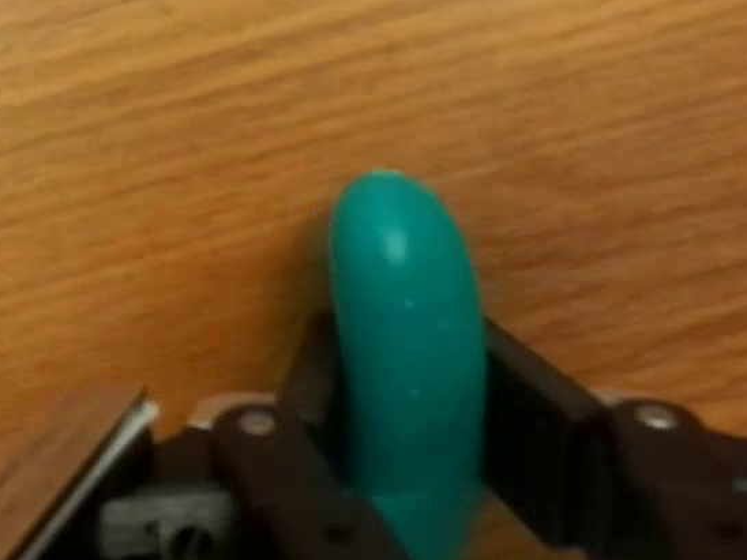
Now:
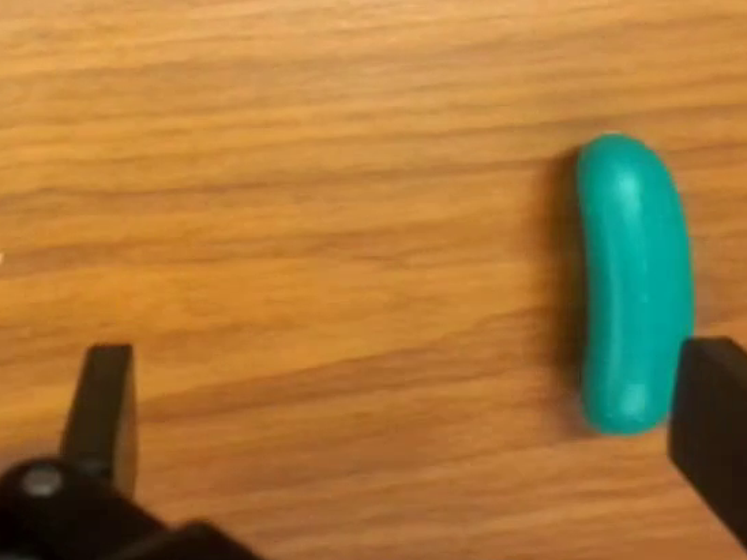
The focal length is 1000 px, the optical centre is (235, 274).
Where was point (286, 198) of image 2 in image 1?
out of view
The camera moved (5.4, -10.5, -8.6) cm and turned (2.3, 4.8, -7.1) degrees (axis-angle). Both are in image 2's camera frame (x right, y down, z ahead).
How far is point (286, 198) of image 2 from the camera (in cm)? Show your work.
Same point in image 1: out of view, so can't triangulate
Estimated depth ≈ 23.8 cm
